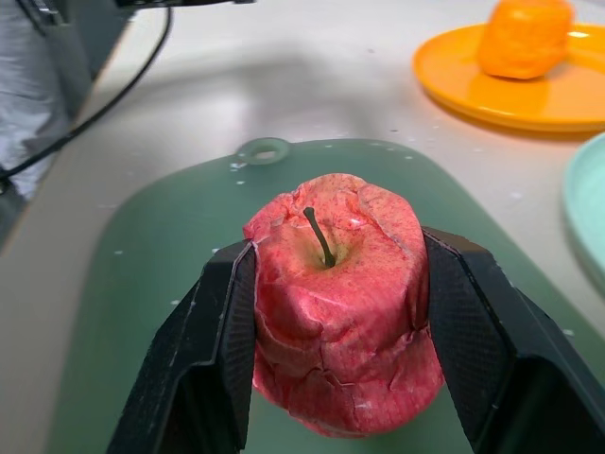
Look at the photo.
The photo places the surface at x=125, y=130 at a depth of 31.4 centimetres.
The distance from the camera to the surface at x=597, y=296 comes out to 16.4 centimetres.
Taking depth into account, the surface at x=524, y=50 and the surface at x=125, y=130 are 32.9 centimetres apart.
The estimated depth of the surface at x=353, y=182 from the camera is 11.5 centimetres.
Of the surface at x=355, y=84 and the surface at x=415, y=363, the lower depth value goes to the surface at x=415, y=363.
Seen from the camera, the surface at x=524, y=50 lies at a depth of 29.0 centimetres.
